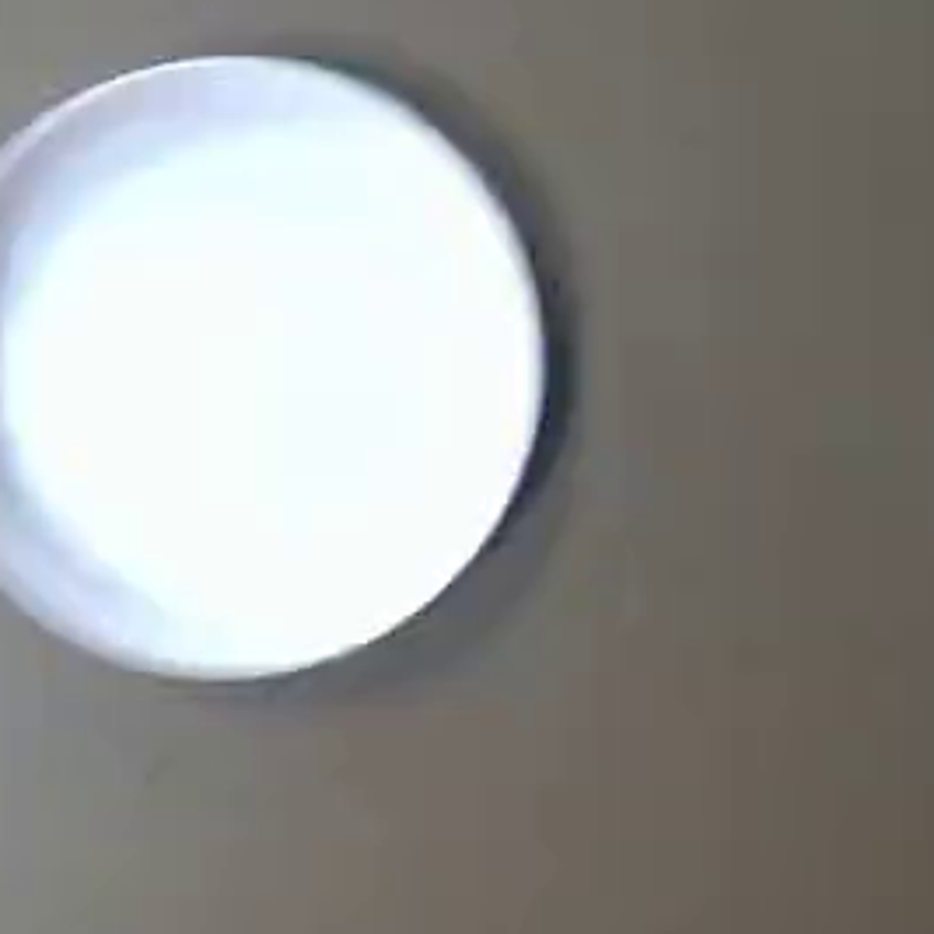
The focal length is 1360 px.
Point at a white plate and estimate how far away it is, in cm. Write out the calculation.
Position in the image: (232, 337)
Edge pixels: (3, 587), (446, 144)
Span in pixels = √((446 − 3)² + (587 − 144)²) = 626 px
Physical span ≈ 19.6 cm
Depth = focal length × physical span ÷ span in pixels = 1360 × 19.6 ÷ 626 = 42.6 cm
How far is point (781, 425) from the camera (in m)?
0.440
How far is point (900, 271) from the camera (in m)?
0.437
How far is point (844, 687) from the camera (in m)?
0.450
